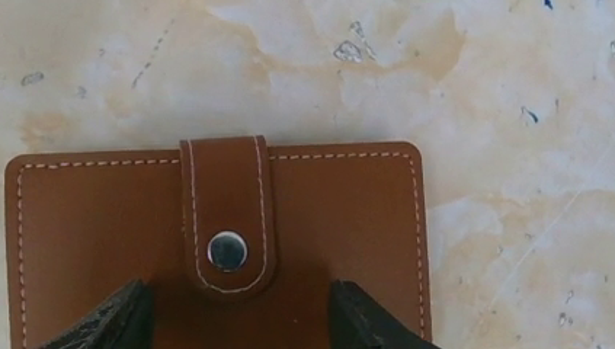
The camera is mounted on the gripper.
The range from the camera to the spot at (103, 197) is 6 inches.
The camera is separated from the card holder located at (80, 246) by 6 inches.
Straight-line distance, the spot at (32, 111) to the spot at (210, 343): 3 inches.
The actual distance between the spot at (404, 86) and the spot at (103, 197) is close to 4 inches.
In this image, the depth of the spot at (76, 223) is roughly 6 inches.
The camera sees the spot at (32, 111) at a depth of 6 inches.
